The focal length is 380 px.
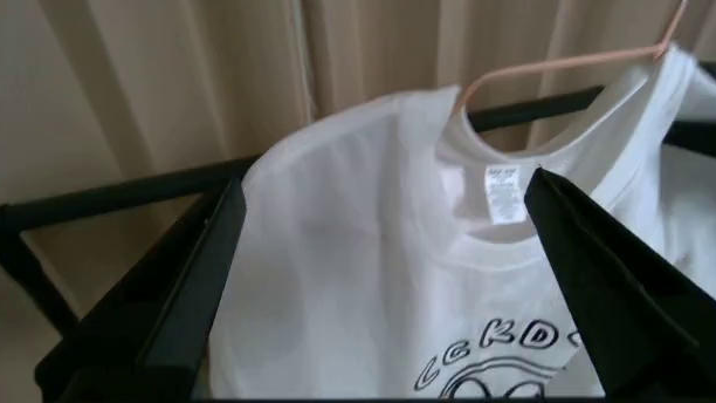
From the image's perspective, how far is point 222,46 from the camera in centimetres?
39.0

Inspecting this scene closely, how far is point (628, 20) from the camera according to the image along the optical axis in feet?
1.898

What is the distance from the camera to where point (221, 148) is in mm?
432

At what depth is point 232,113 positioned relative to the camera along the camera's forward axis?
419mm

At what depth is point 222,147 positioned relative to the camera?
0.431m
